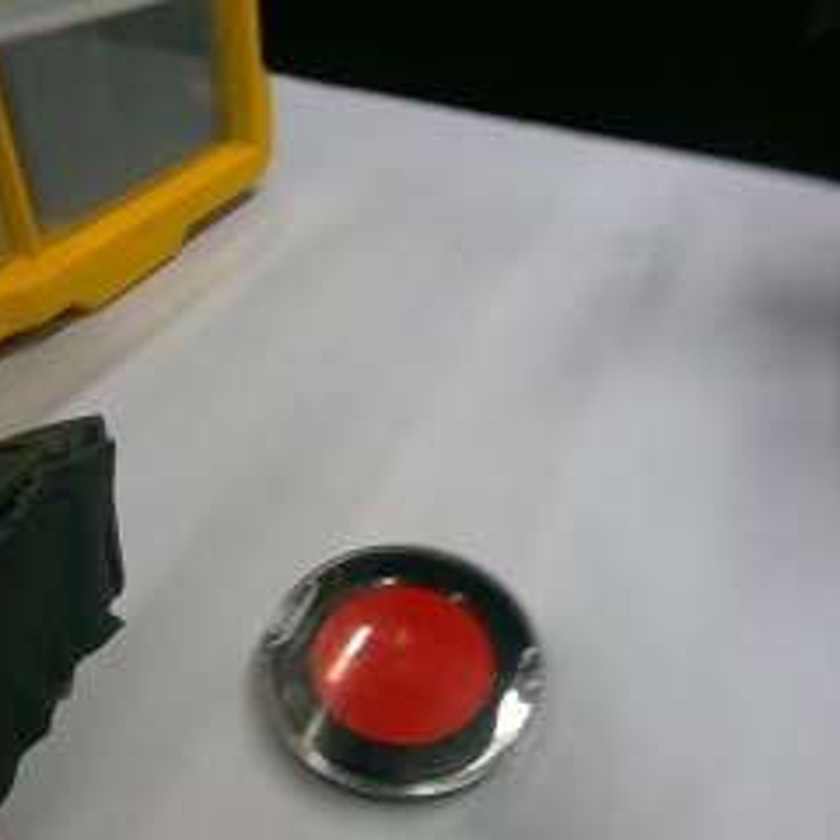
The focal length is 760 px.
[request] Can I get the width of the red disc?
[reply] Best guess: 4.0 centimeters.
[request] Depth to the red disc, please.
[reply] Approximately 16.5 centimeters.
